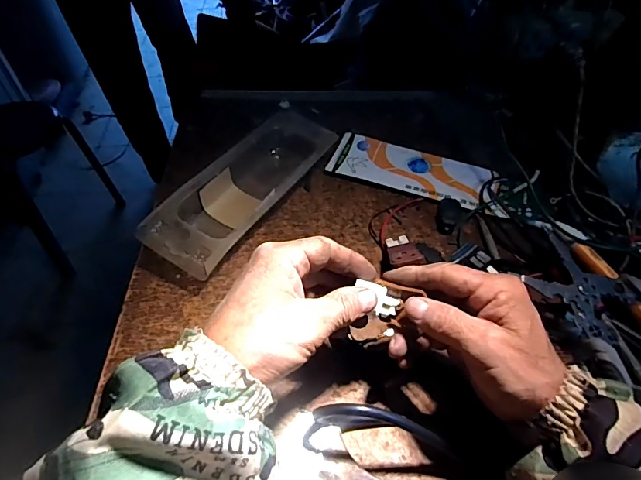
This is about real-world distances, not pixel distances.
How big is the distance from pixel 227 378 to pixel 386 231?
0.923 feet

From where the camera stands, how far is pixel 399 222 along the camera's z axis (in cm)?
48.3

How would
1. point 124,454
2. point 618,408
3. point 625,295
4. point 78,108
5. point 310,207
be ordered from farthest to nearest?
point 78,108 > point 310,207 > point 625,295 > point 618,408 > point 124,454

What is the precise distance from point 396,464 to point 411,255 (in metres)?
0.176

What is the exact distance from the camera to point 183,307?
0.403 metres

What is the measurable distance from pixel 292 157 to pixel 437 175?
18.1cm

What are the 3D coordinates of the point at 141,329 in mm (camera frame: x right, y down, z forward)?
(-159, 80, 386)

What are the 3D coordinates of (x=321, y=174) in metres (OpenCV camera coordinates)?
(0.001, -0.080, 0.530)

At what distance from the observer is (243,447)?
0.221 metres

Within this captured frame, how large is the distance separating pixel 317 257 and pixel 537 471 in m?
0.189

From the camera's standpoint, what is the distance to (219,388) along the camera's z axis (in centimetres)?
23.1

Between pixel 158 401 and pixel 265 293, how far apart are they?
0.081 metres

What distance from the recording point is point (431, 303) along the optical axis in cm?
30.7

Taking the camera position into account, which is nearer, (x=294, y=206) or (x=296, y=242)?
(x=296, y=242)

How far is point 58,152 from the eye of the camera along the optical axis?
1.813 meters

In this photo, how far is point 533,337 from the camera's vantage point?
278 millimetres

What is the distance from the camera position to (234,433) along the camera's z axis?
220 millimetres

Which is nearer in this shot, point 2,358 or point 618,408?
point 618,408

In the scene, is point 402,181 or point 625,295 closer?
point 625,295

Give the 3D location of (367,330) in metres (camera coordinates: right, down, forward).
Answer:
(0.043, 0.083, 0.397)

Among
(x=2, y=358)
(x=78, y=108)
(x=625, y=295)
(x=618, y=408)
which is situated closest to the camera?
(x=618, y=408)

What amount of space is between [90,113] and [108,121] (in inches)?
4.38

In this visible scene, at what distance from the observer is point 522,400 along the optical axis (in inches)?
10.49
